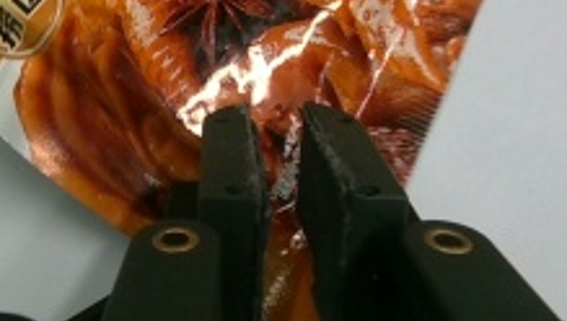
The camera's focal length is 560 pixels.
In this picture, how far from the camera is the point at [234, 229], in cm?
7.5 centimetres
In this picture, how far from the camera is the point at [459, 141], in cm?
14.0 centimetres
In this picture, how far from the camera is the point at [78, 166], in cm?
11.4 centimetres
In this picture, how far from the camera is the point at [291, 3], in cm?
13.4 centimetres
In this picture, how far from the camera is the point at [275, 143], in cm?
10.4 centimetres
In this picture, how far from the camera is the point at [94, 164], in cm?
11.5 centimetres
